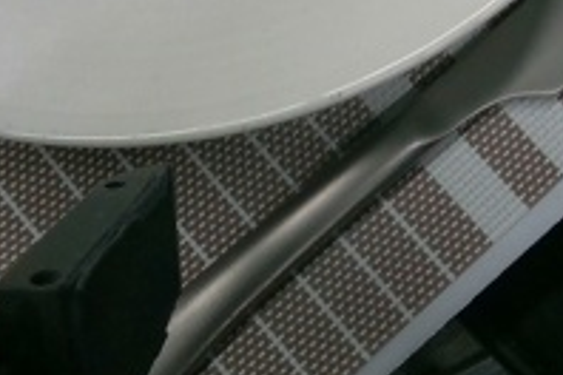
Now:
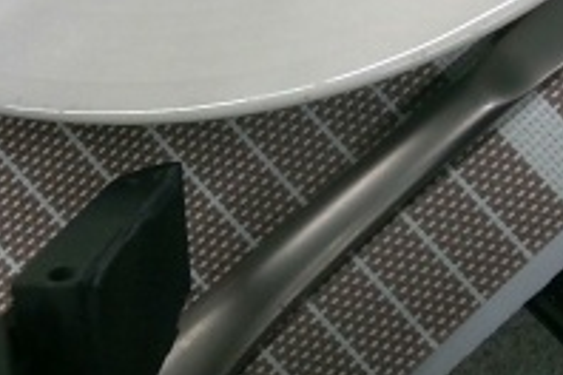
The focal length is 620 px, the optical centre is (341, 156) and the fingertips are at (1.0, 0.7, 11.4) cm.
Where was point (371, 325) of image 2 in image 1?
[311, 337]
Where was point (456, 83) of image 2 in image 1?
[387, 125]
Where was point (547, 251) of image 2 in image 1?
[469, 273]
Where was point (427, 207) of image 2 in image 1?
[362, 233]
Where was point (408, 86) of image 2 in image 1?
[347, 128]
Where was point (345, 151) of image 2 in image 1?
[292, 183]
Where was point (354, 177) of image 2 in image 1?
[298, 204]
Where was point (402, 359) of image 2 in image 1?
[337, 369]
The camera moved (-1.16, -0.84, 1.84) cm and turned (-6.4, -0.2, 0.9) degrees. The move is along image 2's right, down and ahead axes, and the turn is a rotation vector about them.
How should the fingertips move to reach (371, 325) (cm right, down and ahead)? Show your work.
Match in image 1: (311, 337)
Lens distortion: small
With the camera's turn undone = (311, 337) rotated by (6.4, 0.2, -0.9) degrees = (316, 264)
Parallax in y = 264 - 325 = -61 px
Pixels from centre = 264 - 156 = 108 px
Depth = (focal length * move down - pixels from centre * move ahead) / parallax = (620 * (-0.84) - 108 * 1.84) / (-61) = (-520.8 - 198.72) / (-61) = -719.52 / (-61) = 11.8 cm
Right of the camera = (x - centre x) * depth / focal length = (371 - 341) * 11.8 / 620 = 0.6 cm
Down from the camera = (y - centre y) * depth / focal length = (325 - 156) * 11.8 / 620 = 3.2 cm
Offset = (right, down, depth) - fingertips = (0.6, 3.2, 11.8) - (1.0, 0.7, 11.4) = (-0.4, 2.5, 0.4) cm
Between the fingers? no
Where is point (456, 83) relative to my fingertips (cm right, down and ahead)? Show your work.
Match in image 1: (387, 125)
Lens distortion: small
With the camera's turn undone = (387, 125) rotated by (6.4, 0.2, -0.9) degrees = (389, 54)
Parallax in x = 389 - 456 = -67 px
Pixels from centre = 389 - 341 = 48 px
Depth = (focal length * move right - pixels from centre * move ahead) / parallax = (620 * (-1.16) - 48 * 1.84) / (-67) = (-719.2 - 88.32) / (-67) = -807.52 / (-67) = 12.1 cm
Right of the camera = (x - centre x) * depth / focal length = (456 - 341) * 12.1 / 620 = 2.2 cm
Down from the camera = (y - centre y) * depth / focal length = (83 - 156) * 12.1 / 620 = -1.4 cm
Offset = (right, down, depth) - fingertips = (2.2, -1.4, 12.1) - (1.0, 0.7, 11.4) = (1.2, -2.1, 0.7) cm
Between the fingers? no
